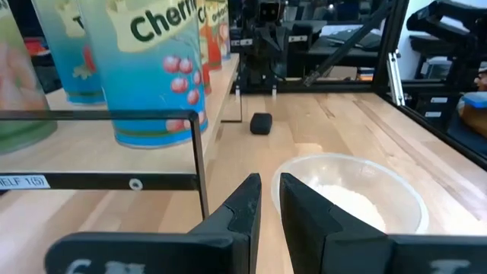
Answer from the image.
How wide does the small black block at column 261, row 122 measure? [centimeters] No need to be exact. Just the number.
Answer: 4
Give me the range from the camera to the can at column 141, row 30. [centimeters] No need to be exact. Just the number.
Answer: 13
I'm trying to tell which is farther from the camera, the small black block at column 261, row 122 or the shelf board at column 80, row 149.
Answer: small black block
